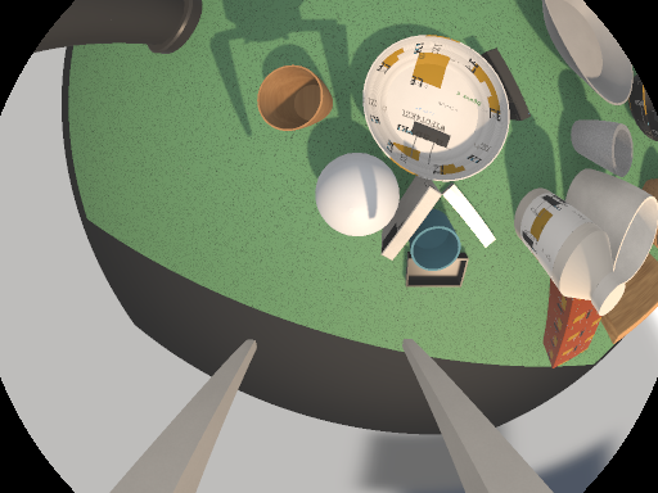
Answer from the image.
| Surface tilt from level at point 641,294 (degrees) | 90 degrees |
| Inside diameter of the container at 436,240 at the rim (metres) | 0.04 m |
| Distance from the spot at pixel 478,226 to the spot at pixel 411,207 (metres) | 0.09 m |
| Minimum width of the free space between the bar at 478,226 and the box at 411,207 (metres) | 0.02 m |
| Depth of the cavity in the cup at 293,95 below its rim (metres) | 0.05 m |
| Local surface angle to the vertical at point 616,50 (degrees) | 35 degrees |
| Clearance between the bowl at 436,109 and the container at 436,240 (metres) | 0.04 m |
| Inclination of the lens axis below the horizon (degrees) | 55 degrees |
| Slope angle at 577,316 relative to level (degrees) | 0 degrees |
